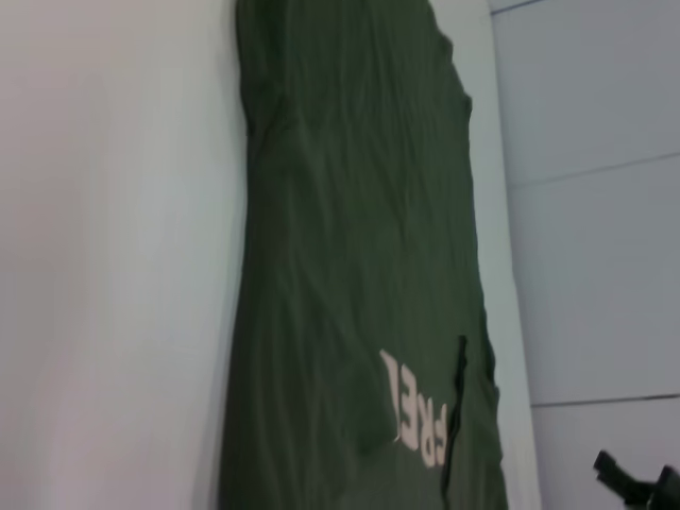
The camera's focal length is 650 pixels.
The depth of point (x=131, y=335) is 199 millimetres.
The distance between the lens and point (x=255, y=79) is 299 millimetres.
The photo places point (x=564, y=357) at a depth of 956 millimetres.
Point (x=194, y=58) lies at roughly 262 millimetres from the camera.
